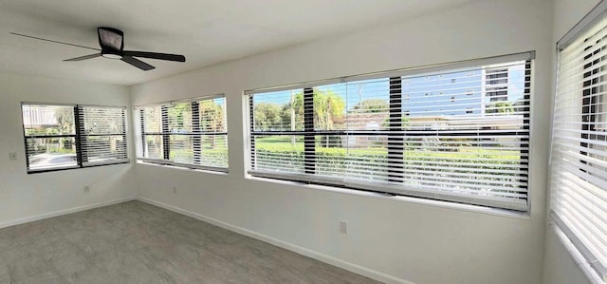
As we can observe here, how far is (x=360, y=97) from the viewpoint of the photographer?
8.84 feet

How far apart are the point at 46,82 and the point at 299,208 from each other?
4.80 metres

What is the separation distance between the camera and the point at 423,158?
2.38 meters

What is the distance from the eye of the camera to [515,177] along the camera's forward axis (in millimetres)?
2008

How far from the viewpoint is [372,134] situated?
2648mm

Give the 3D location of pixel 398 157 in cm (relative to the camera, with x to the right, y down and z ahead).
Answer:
(89, 14, 251)

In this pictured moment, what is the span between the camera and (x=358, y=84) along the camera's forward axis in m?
2.70

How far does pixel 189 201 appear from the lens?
4520 mm

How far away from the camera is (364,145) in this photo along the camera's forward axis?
107 inches

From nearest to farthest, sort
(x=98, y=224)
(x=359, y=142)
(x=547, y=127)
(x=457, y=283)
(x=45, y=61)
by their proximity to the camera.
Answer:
(x=547, y=127) < (x=457, y=283) < (x=359, y=142) < (x=45, y=61) < (x=98, y=224)

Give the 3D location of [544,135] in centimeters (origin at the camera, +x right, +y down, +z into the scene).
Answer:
(165, -5, 184)

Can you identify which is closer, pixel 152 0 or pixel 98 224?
pixel 152 0

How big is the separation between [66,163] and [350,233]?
5.20 m

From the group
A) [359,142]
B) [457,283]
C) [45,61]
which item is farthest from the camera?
[45,61]

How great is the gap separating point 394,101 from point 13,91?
18.5 ft

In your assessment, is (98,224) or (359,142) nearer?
(359,142)

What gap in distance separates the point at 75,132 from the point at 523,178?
6.49 m

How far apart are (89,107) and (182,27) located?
392cm

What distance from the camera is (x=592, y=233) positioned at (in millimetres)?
1250

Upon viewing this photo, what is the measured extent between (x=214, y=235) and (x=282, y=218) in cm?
109

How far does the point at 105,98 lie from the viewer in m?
5.21

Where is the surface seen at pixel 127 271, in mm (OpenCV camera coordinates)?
(-1847, 1354, 2828)
